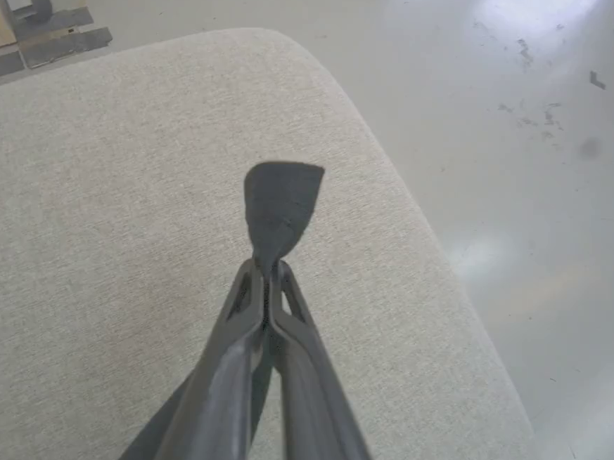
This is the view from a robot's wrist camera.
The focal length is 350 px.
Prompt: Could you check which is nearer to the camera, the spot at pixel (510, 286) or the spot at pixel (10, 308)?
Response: The spot at pixel (10, 308).

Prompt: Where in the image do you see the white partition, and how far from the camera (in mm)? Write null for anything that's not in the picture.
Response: null

